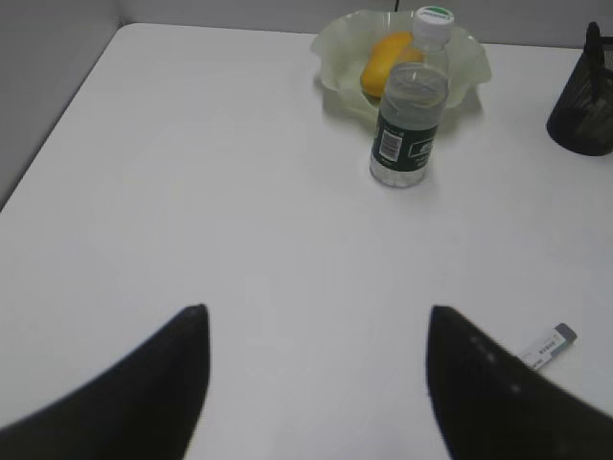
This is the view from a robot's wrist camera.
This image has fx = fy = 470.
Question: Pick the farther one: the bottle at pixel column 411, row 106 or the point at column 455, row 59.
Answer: point at column 455, row 59

